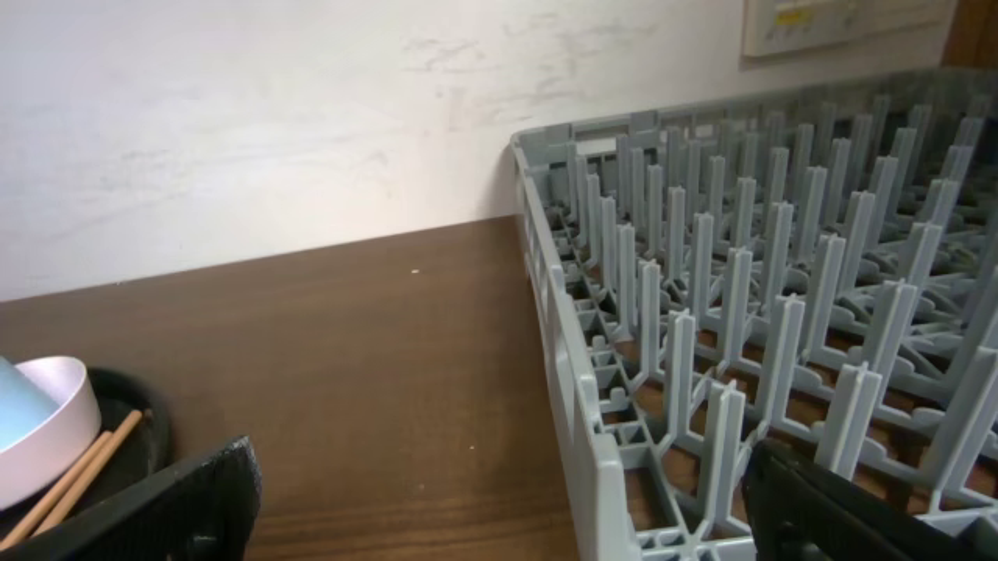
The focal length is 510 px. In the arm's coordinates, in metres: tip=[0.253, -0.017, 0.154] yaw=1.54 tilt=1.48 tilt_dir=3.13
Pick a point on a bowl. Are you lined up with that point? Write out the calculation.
Bowl: pixel (39, 457)
Spot straight below the gripper: below the image
Error right in the image ≈ -0.312 m
Error up in the image ≈ 0.151 m
Image right, in the arm's axes = (cos(yaw), sin(yaw)) = (cos(1.54), sin(1.54)) = (0.031, 1.000)
Image up, in the arm's axes = (-sin(yaw), cos(yaw)) = (-1.000, 0.031)
Move = error right × image right + error up × image up = -0.312 × (0.031, 1.000) + 0.151 × (-1.000, 0.031) = (-0.161, -0.307) m
Target = tip + move = (0.253, -0.017) + (-0.161, -0.307) = (0.092, -0.324) m
Length of the move = √((-0.161)² + (-0.307)²) = 0.347 m
Lined up (within 0.02 m)? 0.347 ≥ 0.02, so no
